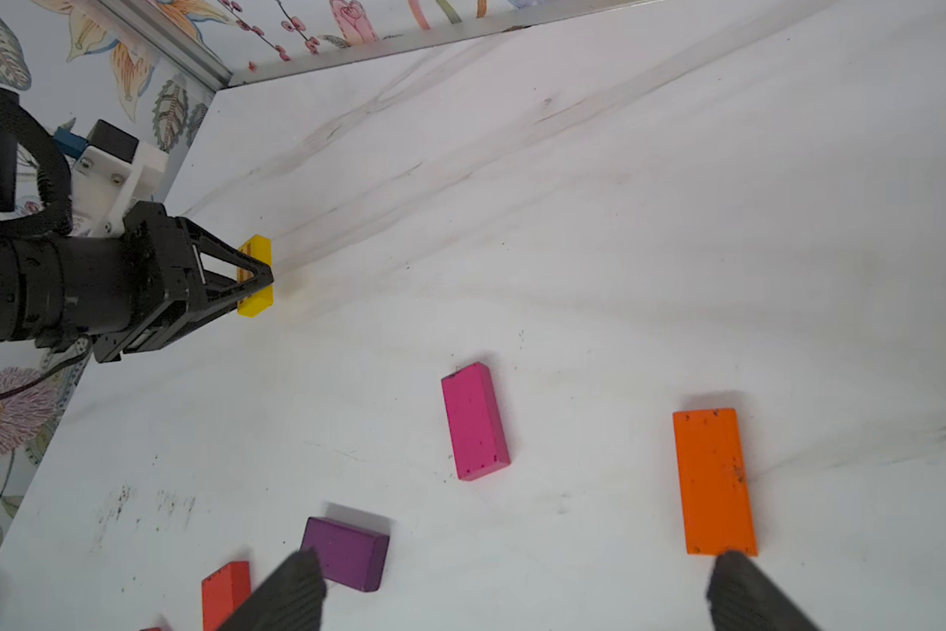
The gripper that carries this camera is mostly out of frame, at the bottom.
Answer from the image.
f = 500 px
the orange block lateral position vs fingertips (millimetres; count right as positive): 94
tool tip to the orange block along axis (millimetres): 111
